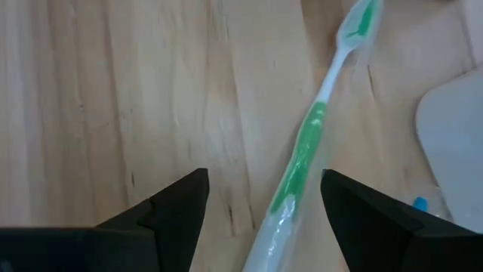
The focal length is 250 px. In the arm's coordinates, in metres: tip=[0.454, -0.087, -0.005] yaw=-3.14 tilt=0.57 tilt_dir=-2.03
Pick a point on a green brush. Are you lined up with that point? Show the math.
Green brush: at (306, 151)
Going straight down, the gripper lands at: (258, 178)
Gap right in the picture ≈ 0.024 m
Gap up in the picture ≈ 0.013 m
Picture right, in the arm's axes = (cos(yaw), sin(yaw)) = (cos(-3.14), sin(-3.14)) = (-1.000, -0.002)
Picture up, in the arm's axes = (-sin(yaw), cos(yaw)) = (0.002, -1.000)
Move = gap right × picture right + gap up × picture up = 0.024 × (-1.000, -0.002) + 0.013 × (0.002, -1.000) = (-0.024, -0.013) m
Goal = tip + move = (0.454, -0.087) + (-0.024, -0.013) = (0.430, -0.100) m
Distance to move = √((-0.024)² + (-0.013)²) = 0.027 m
Lined up (within 0.02 m)? 0.027 ≥ 0.02, so no
